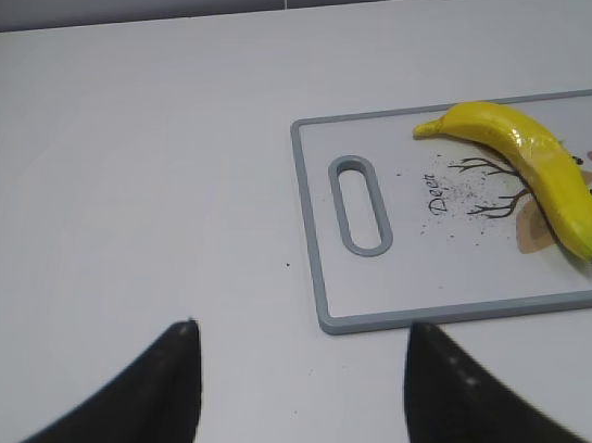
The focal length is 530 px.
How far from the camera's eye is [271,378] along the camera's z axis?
14.15 inches

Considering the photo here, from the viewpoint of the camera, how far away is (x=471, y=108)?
1.574 ft

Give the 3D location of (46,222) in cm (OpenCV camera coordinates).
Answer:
(-21.2, 0.0, 45.4)

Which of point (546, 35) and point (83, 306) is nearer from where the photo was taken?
point (83, 306)

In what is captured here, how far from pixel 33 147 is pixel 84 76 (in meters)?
0.11

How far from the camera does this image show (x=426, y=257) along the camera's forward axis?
41.1cm

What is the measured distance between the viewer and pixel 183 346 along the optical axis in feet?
0.34

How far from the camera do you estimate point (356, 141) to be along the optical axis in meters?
0.50

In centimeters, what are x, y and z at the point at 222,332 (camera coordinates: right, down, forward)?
(-5.3, 8.0, 38.2)

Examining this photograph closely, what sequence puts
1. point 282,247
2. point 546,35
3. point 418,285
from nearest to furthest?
point 418,285 → point 282,247 → point 546,35

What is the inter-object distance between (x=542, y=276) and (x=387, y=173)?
150 mm

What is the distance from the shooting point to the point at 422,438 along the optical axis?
10.6 centimetres

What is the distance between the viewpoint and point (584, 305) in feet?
1.27

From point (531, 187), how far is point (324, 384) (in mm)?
244

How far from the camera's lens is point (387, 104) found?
538mm

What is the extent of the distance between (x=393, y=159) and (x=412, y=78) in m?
0.13

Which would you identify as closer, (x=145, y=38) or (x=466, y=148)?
(x=466, y=148)

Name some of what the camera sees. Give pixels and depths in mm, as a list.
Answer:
- plastic banana [534,171]: 435 mm
- cutting board [317,237]: 430 mm
